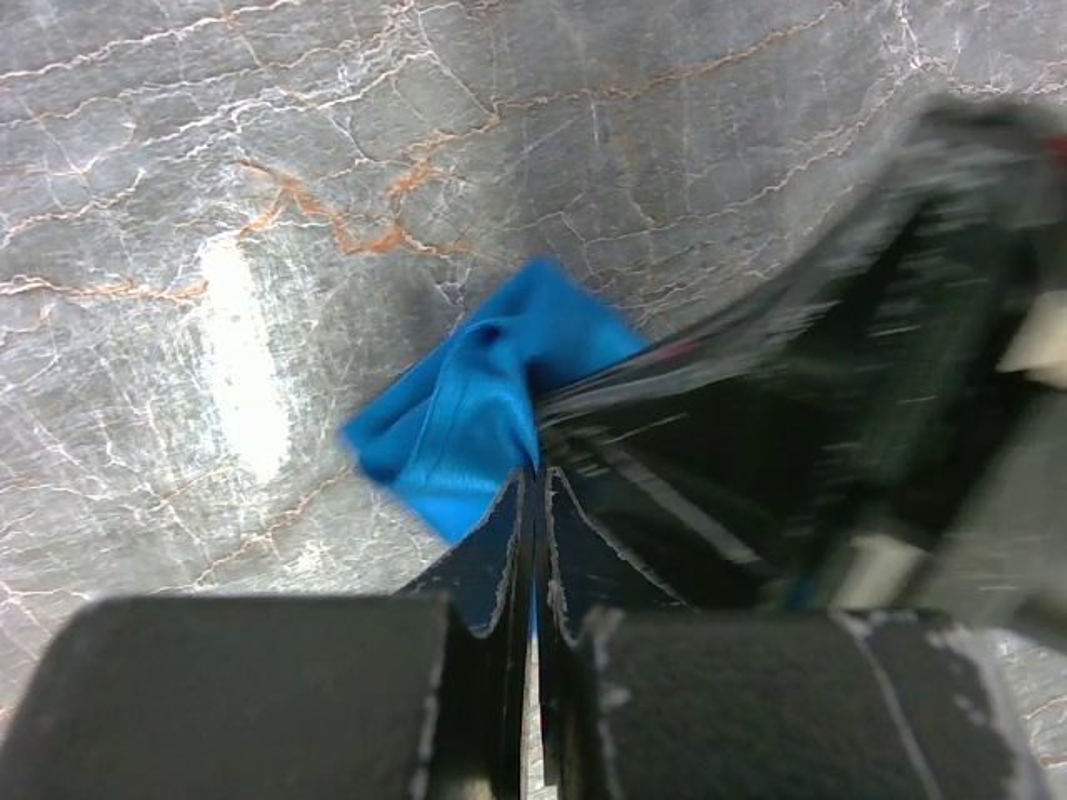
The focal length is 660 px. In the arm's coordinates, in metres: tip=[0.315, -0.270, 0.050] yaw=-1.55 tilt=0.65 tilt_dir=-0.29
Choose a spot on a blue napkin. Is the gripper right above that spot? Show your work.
Blue napkin: at (442, 440)
Where the gripper would land: (505, 432)
Gap right in the picture ≈ -0.019 m
Gap up in the picture ≈ 0.007 m
Picture right, in the arm's axes = (cos(yaw), sin(yaw)) = (cos(-1.55), sin(-1.55)) = (0.021, -1.000)
Picture up, in the arm's axes = (-sin(yaw), cos(yaw)) = (1.000, 0.021)
Move = gap right × picture right + gap up × picture up = -0.019 × (0.021, -1.000) + 0.007 × (1.000, 0.021) = (0.007, 0.019) m
Target = tip + move = (0.315, -0.270) + (0.007, 0.019) = (0.322, -0.251) m
Distance to move = √(0.007² + 0.019²) = 0.02025 m
Lined up (within 0.02 m)? 0.02025 ≥ 0.02, so no
